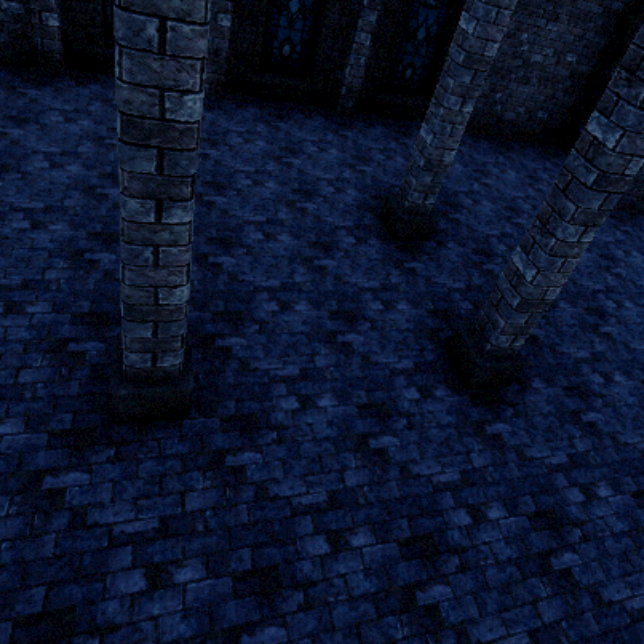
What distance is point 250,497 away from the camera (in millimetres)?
5041

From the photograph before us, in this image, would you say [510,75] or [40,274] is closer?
[40,274]

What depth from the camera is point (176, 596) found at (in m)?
4.41

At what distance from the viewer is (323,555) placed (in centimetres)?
482

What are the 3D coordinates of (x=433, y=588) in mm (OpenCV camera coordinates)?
(1027, 2343, 4793)

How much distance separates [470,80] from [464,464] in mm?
5021

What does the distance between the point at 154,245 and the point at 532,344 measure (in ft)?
18.5

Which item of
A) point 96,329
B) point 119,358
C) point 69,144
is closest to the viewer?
point 119,358

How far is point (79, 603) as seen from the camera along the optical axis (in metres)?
4.27

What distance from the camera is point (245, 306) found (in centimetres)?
671

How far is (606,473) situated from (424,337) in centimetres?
271

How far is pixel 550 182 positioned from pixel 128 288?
1077 cm

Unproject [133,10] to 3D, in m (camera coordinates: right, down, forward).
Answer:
(-1.03, -1.71, 2.73)

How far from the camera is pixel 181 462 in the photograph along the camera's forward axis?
16.9ft

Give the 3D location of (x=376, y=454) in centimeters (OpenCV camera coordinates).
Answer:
(61, 137, 560)

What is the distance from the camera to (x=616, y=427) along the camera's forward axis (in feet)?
21.6

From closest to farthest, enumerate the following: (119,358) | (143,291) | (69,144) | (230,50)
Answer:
(143,291) → (119,358) → (69,144) → (230,50)

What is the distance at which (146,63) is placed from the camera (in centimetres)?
294

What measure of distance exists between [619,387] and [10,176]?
30.1ft

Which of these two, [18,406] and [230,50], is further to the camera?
[230,50]

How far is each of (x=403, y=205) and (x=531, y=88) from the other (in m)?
6.97

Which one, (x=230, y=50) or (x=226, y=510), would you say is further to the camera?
(x=230, y=50)

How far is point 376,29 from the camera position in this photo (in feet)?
34.7
